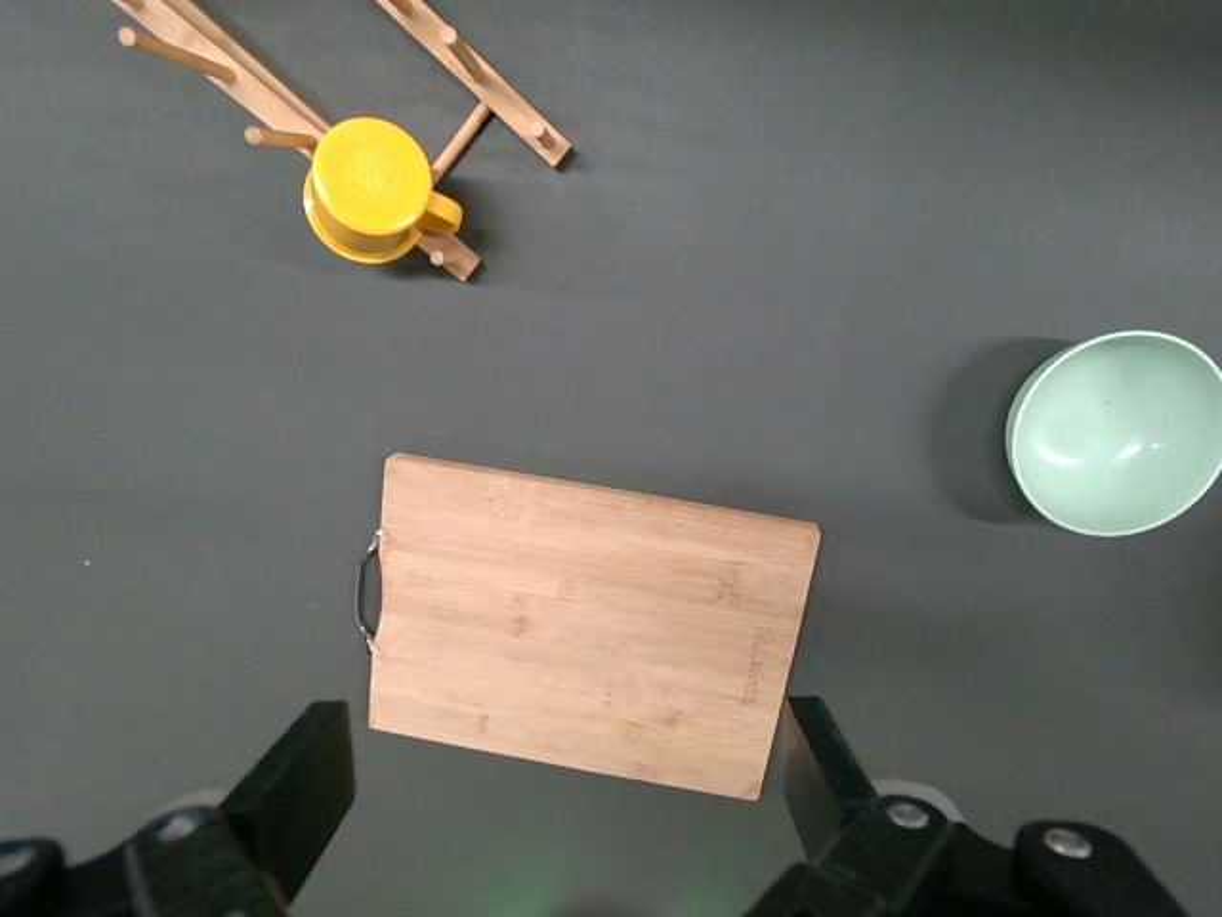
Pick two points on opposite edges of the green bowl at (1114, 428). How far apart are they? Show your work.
Actual size ≈ 13.3 cm
Opposite edges: (1114, 335), (1114, 535)
Size in pixels = 535 − 335 = 200 px
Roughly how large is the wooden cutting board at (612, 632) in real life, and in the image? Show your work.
Actual size ≈ 32.6 cm
Opposite edges: (383, 592), (789, 663)
Size in pixels = √((789 − 383)² + (663 − 592)²) = 412 px
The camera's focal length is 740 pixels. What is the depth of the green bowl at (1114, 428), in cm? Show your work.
Depth = focal length × actual size ÷ size in pixels = 740 × 13.3 ÷ 200 = 49.2 cm
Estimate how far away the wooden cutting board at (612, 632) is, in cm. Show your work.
Depth = focal length × actual size ÷ size in pixels = 740 × 32.6 ÷ 412 = 58.6 cm
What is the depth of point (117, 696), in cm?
64.8
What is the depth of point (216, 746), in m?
0.650
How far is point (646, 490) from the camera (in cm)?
56.3
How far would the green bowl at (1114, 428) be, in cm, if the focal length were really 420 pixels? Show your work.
Depth = focal length × actual size ÷ size in pixels = 420 × 13.3 ÷ 200 = 27.9 cm
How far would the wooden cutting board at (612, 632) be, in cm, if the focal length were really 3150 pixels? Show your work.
Depth = focal length × actual size ÷ size in pixels = 3150 × 32.6 ÷ 412 = 249.2 cm
